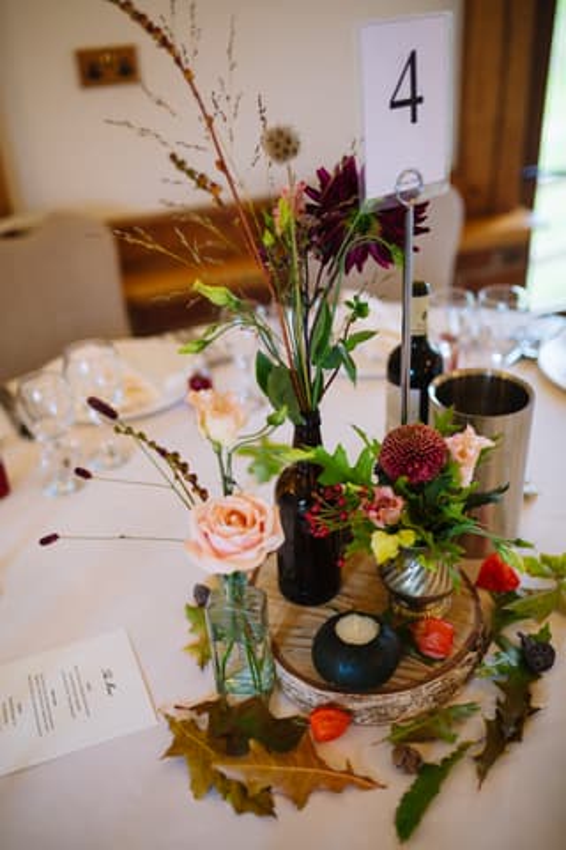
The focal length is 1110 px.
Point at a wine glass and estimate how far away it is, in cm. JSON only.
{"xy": [101, 385], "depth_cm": 182.4}
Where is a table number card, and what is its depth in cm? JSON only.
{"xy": [407, 101], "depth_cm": 121.0}
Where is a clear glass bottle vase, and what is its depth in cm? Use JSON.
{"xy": [239, 638], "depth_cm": 122.3}
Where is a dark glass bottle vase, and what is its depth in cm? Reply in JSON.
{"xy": [299, 544], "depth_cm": 130.6}
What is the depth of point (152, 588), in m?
1.44
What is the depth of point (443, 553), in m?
1.18
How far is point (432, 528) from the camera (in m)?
1.20
